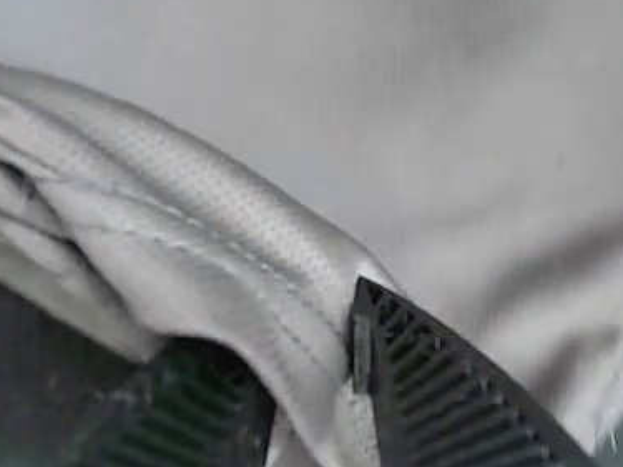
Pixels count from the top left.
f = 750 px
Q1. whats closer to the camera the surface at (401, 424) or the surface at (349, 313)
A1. surface at (401, 424)

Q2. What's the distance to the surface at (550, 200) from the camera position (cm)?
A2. 15.2

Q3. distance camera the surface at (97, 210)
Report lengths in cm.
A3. 12.9

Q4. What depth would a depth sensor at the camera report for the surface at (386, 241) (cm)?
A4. 14.7

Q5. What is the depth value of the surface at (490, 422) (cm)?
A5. 9.6

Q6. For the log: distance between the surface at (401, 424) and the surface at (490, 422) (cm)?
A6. 1.1

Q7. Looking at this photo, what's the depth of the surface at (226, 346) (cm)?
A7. 11.4

